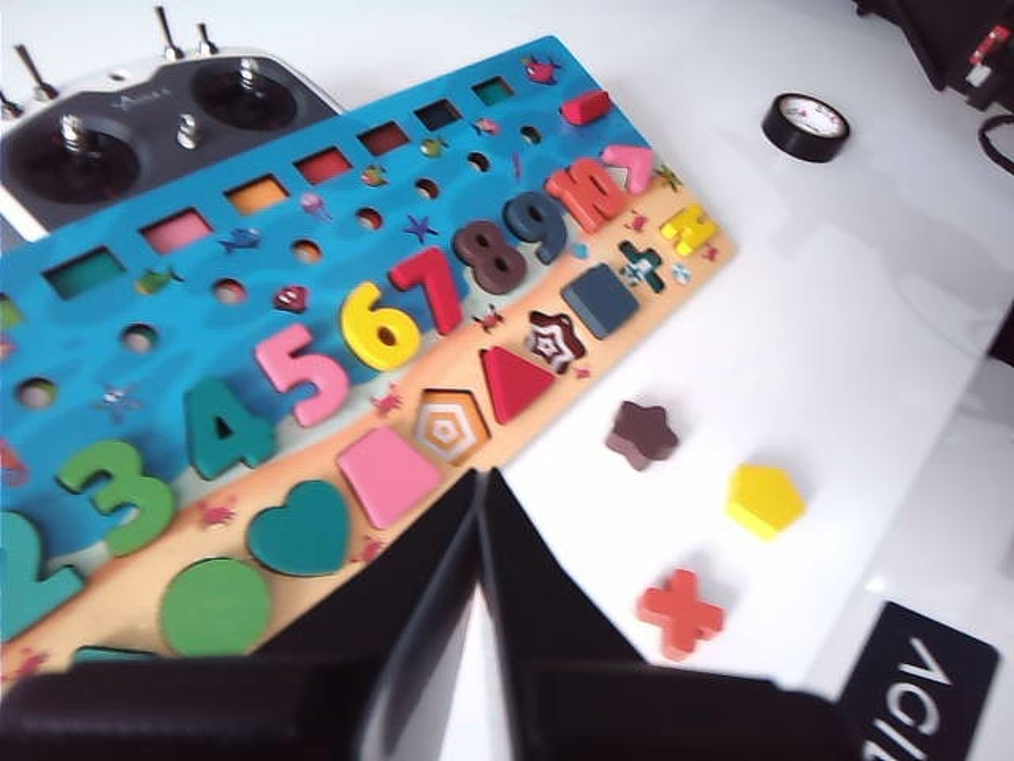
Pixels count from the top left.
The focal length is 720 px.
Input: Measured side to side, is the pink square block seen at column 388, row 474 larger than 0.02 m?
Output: yes
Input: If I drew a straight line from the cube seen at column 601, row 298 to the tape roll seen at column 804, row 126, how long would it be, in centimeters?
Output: 33.1
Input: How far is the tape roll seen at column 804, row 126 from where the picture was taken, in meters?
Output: 0.612
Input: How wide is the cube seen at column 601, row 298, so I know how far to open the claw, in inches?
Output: 1.4
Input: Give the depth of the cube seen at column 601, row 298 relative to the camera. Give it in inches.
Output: 15.9
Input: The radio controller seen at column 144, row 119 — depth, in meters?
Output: 0.365
